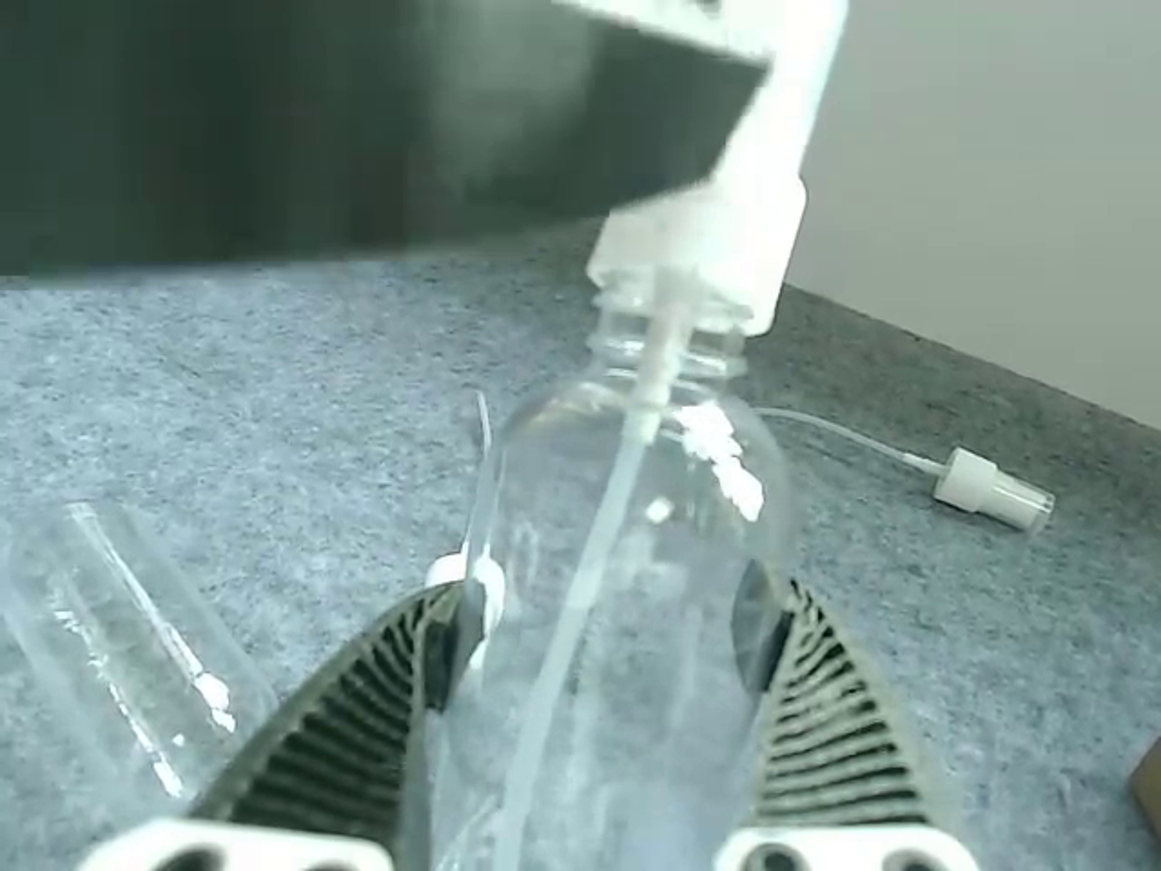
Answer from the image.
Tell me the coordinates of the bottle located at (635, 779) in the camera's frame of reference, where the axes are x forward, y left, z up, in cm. (13.8, -0.6, -5.8)
